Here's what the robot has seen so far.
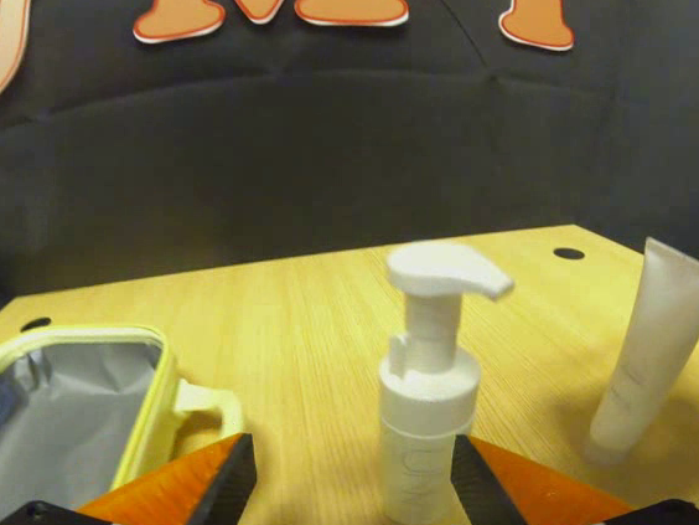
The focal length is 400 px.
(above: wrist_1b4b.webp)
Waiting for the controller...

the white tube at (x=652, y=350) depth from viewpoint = 17.2 centimeters
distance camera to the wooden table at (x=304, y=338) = 43.3 centimeters
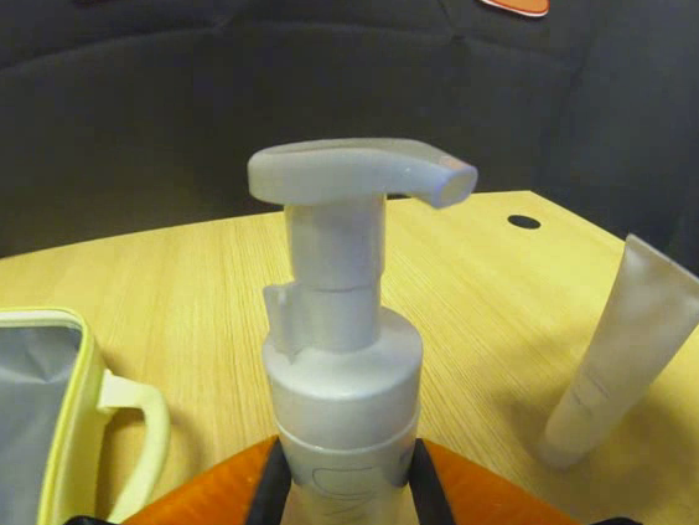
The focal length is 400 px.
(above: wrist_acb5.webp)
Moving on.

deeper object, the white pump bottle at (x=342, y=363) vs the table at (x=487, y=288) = the table
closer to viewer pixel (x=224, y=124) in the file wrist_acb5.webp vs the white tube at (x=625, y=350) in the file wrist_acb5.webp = the white tube at (x=625, y=350) in the file wrist_acb5.webp
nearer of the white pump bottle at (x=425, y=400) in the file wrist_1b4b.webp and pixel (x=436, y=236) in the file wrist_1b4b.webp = the white pump bottle at (x=425, y=400) in the file wrist_1b4b.webp
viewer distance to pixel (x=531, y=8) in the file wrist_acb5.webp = 48.0 centimeters
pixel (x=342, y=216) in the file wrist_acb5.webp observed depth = 8.4 centimeters
